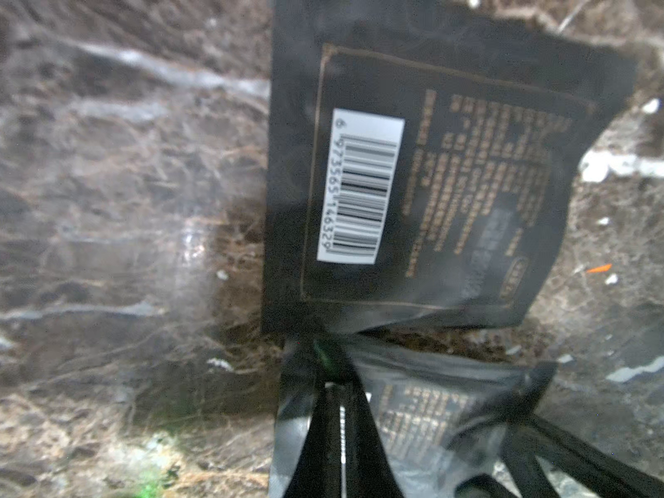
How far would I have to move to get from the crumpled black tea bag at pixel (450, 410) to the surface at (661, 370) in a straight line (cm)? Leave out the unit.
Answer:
10.3
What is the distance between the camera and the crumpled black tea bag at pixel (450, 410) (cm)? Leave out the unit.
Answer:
10.3
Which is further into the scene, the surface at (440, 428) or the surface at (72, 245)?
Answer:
surface at (440, 428)
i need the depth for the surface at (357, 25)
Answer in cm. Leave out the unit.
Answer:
5.5
